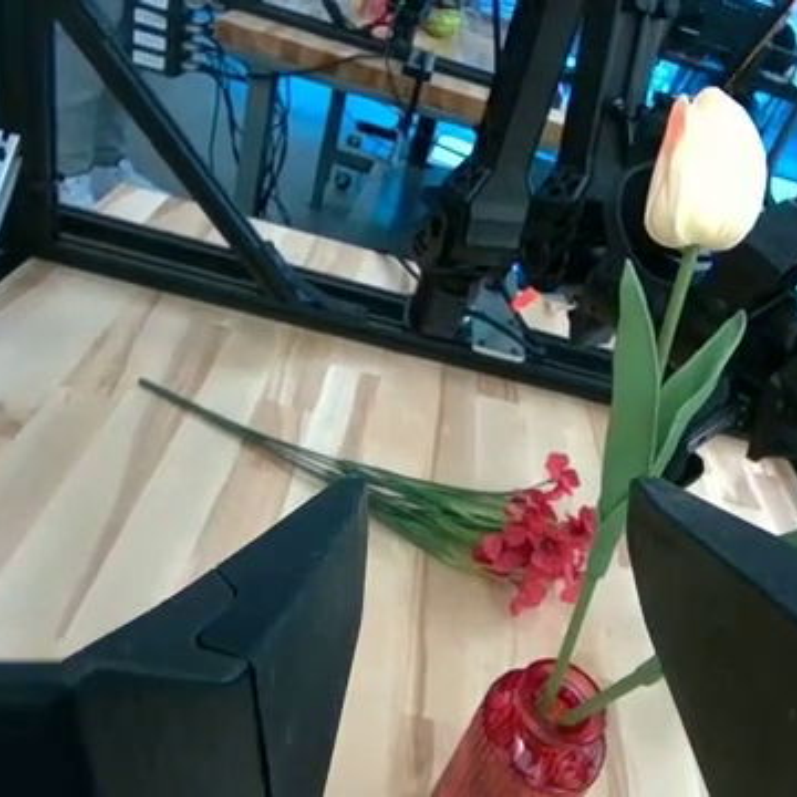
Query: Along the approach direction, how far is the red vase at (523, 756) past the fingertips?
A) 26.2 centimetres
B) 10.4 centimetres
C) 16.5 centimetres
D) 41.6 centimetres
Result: B)
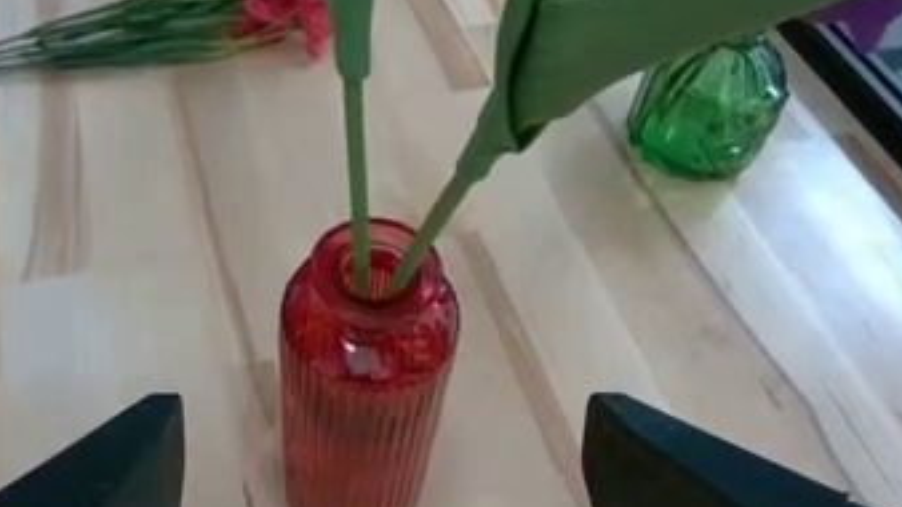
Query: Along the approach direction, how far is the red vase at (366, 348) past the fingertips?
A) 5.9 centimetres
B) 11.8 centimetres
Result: B)
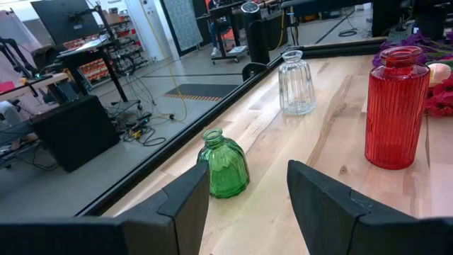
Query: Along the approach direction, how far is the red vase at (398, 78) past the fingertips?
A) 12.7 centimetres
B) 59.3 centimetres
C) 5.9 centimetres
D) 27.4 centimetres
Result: A)
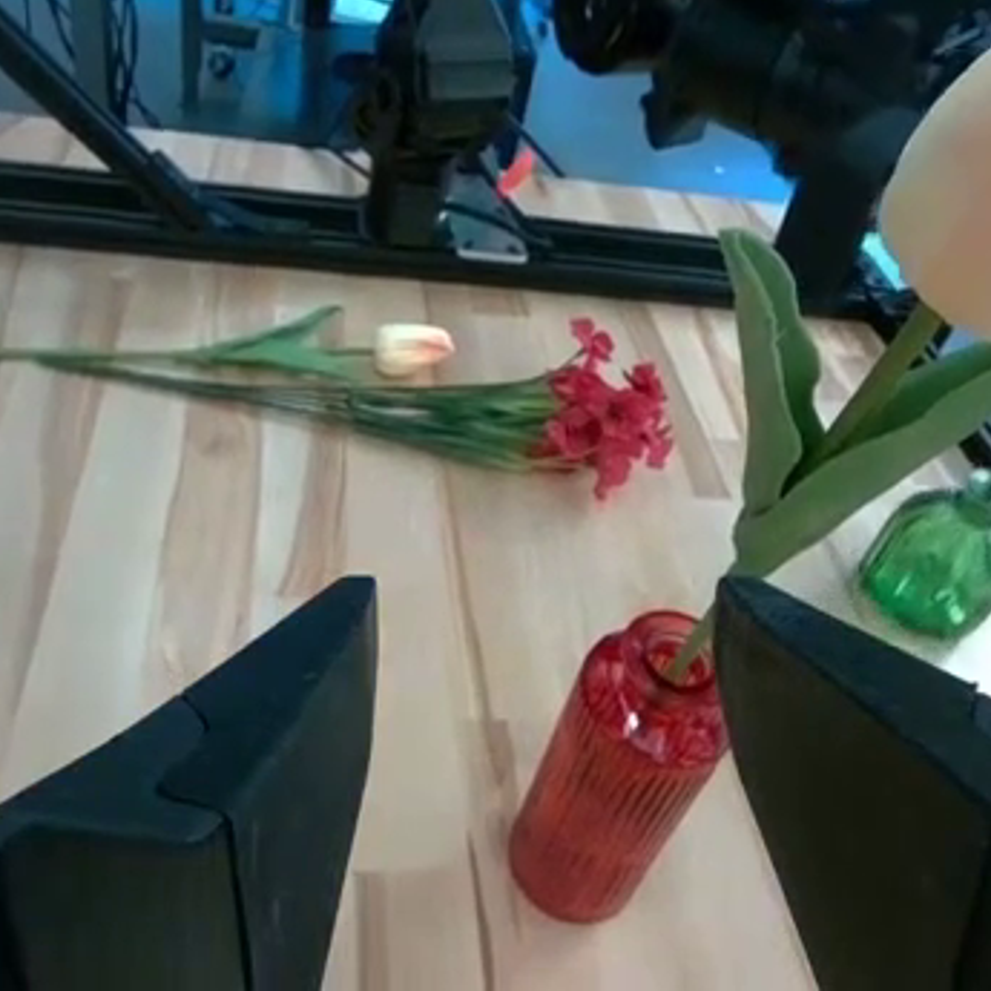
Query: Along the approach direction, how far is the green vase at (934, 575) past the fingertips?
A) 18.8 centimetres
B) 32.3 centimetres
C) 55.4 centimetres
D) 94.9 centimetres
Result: B)
